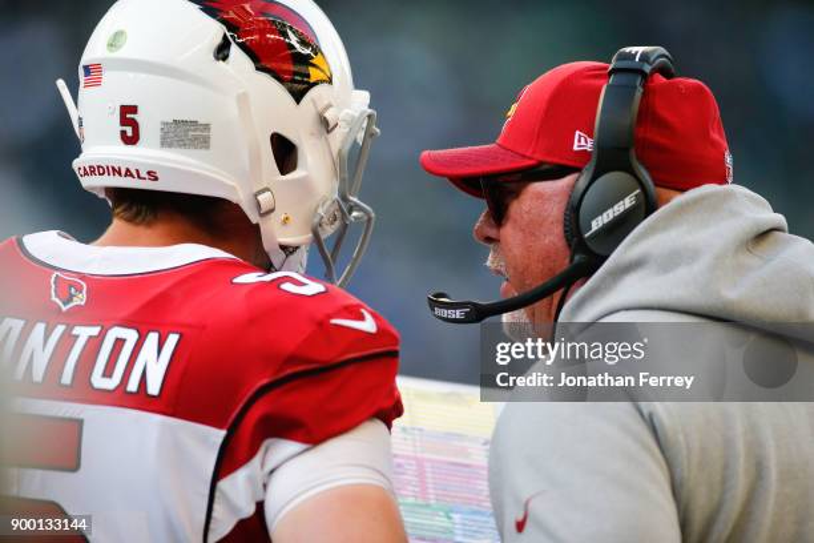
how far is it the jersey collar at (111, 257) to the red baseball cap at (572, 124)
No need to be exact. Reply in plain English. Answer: It's about 0.4m.
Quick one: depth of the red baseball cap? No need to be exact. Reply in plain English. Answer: Roughly 1.4m.
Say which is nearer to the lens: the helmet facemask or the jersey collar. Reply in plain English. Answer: The jersey collar is closer to the camera.
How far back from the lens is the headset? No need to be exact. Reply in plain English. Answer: Somewhere near 1.4m.
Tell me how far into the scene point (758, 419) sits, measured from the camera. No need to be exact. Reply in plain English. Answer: Roughly 1.2m.
